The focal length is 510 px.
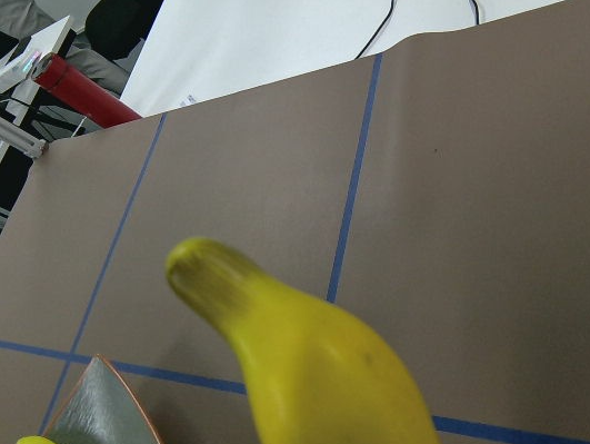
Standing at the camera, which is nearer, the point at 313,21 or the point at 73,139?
the point at 313,21

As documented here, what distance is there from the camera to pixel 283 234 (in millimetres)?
572

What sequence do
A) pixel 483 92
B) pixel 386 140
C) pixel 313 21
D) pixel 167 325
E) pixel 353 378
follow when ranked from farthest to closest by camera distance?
pixel 313 21
pixel 167 325
pixel 386 140
pixel 483 92
pixel 353 378

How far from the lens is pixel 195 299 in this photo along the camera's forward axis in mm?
179

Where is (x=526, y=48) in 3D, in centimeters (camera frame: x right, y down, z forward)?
(22.4, -16.8, 48.4)

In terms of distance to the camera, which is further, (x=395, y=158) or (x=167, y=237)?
(x=167, y=237)

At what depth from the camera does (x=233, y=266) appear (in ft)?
0.585

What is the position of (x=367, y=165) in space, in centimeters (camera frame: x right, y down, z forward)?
(7.7, -6.0, 54.2)

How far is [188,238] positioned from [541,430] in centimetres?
46.3

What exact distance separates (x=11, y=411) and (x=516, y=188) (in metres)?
0.722

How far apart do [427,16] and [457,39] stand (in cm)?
23.3

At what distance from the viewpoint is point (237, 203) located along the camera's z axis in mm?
644

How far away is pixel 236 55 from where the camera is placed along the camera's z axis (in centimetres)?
101.6

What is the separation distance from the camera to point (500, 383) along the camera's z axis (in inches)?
14.72

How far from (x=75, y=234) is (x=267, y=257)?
1.417 ft

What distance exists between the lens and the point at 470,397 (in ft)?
1.256

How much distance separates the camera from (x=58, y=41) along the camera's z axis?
178.2 centimetres

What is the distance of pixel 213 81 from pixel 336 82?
45.6 cm

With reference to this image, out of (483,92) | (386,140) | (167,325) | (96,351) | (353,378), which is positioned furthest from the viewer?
(96,351)

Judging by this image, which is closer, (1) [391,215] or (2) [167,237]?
(1) [391,215]

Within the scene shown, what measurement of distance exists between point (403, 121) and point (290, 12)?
53.5cm

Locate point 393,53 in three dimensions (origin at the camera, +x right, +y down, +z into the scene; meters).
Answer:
(0.115, -0.195, 0.587)

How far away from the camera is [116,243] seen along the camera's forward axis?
769mm
